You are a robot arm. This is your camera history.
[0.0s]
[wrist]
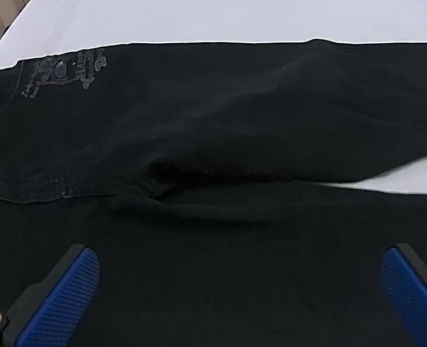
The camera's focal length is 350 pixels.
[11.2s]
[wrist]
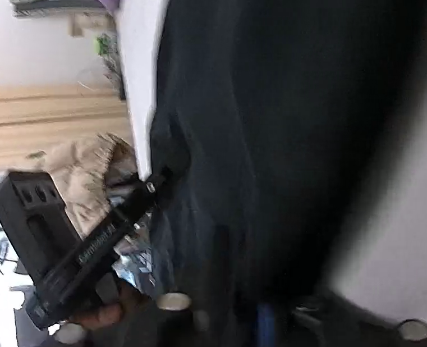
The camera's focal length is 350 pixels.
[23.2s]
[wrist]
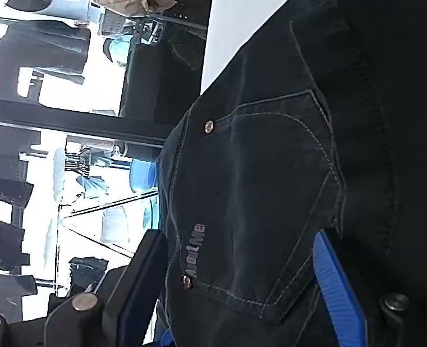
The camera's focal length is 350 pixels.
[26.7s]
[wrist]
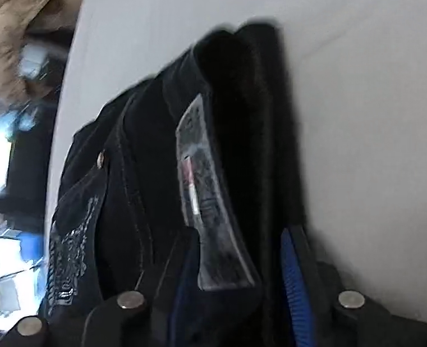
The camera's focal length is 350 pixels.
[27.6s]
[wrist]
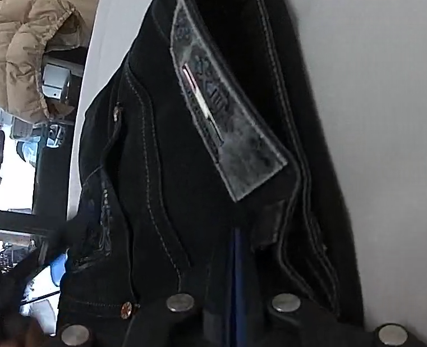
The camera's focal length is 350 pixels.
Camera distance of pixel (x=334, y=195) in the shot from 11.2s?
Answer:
I'd estimate 9.7 centimetres.
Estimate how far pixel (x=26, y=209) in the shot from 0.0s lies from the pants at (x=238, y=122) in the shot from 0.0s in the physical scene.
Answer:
Around 19.6 centimetres.
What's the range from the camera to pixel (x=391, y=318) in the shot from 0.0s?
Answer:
Around 19.9 centimetres.
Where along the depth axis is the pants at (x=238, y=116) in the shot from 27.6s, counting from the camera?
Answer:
Close to 12.4 centimetres.
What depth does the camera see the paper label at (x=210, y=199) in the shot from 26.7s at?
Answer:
Somewhere near 13.6 centimetres.
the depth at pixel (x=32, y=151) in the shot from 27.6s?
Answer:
I'd estimate 234.3 centimetres.
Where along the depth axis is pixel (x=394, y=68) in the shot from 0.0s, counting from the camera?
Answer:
Depth: 35.5 centimetres.
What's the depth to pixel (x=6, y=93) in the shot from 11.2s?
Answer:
Looks like 190.1 centimetres.
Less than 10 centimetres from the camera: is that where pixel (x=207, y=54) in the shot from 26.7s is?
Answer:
Nope.
